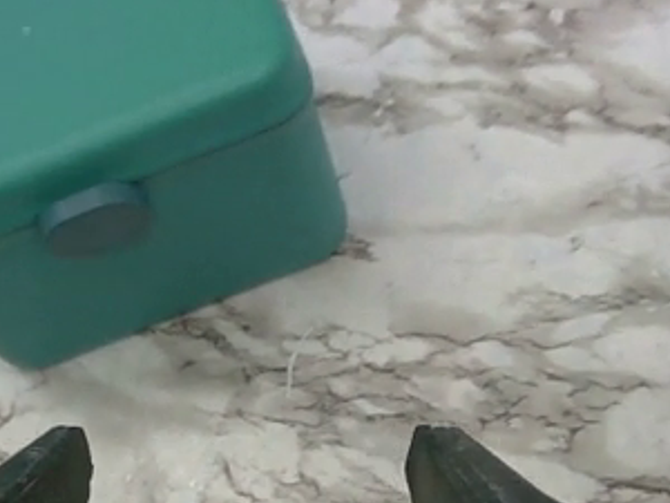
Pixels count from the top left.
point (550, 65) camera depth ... 513 mm.
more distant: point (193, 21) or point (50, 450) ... Point (193, 21).
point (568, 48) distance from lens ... 517 mm.
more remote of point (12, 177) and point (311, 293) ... Point (311, 293).
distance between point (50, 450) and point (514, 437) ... 320 mm.
